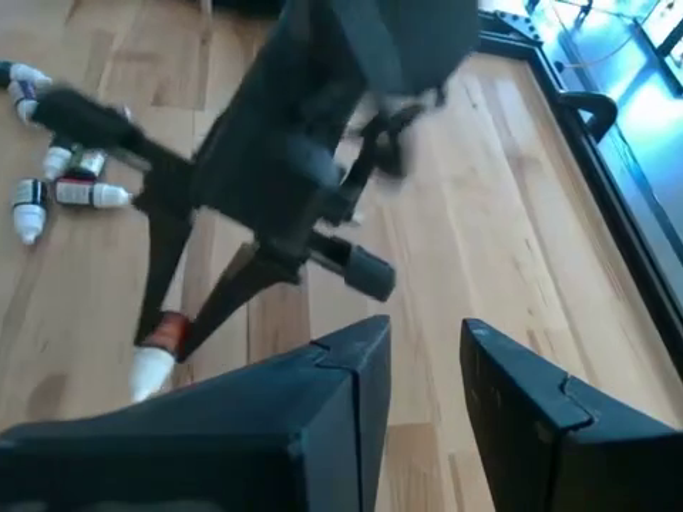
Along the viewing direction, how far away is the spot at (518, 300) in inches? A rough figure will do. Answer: 15 inches
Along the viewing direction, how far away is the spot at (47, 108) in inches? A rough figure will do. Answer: 8 inches
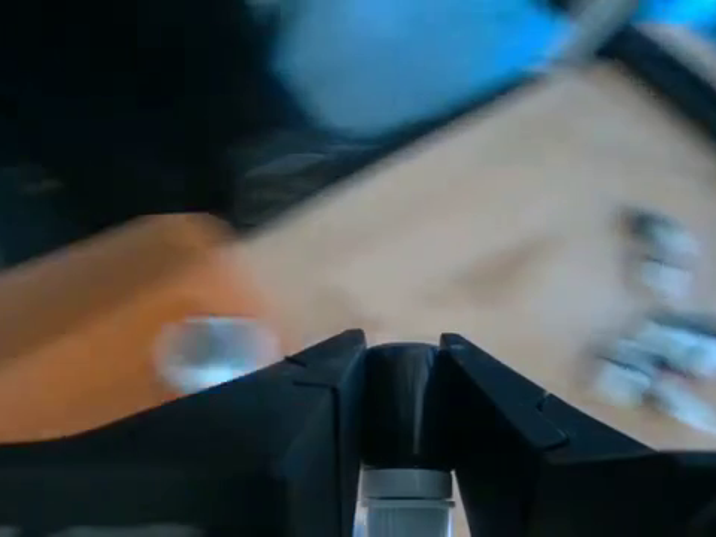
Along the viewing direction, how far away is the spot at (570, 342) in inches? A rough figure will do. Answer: 13 inches
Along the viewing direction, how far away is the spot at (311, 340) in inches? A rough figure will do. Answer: 11 inches
